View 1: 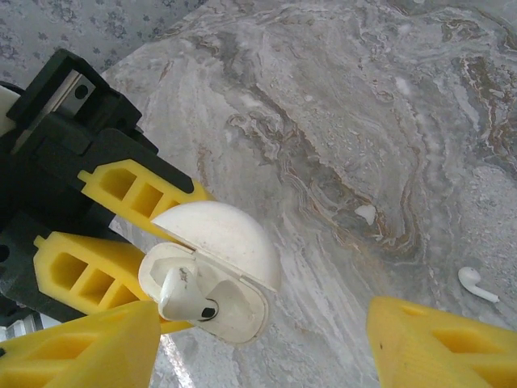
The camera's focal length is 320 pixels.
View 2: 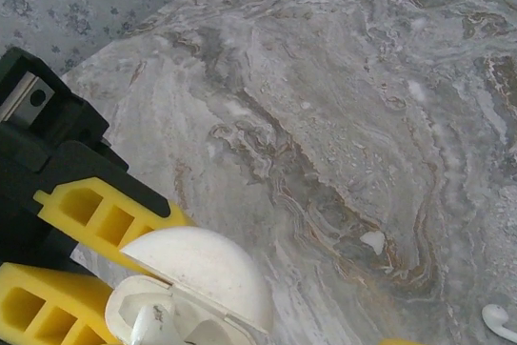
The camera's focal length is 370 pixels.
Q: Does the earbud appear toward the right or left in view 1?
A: right
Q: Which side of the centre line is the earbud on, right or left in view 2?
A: right
